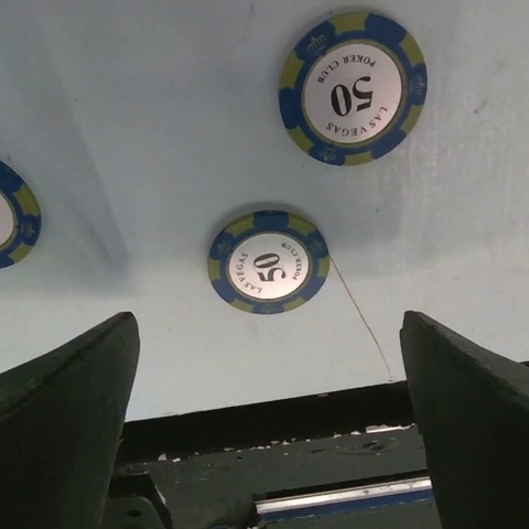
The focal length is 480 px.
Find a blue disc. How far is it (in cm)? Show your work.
Location: (269, 254)
Endpoints: (208, 262), (328, 262)
Size in pixels = 328 - 208 = 120 px
True size ≈ 4.0 cm
Distance from the camera = focal length * true size / size in pixels = 480 * 4.0 / 120 = 16.0 cm
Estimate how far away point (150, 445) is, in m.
0.208
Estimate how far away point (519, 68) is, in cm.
12.8
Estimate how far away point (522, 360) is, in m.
0.198
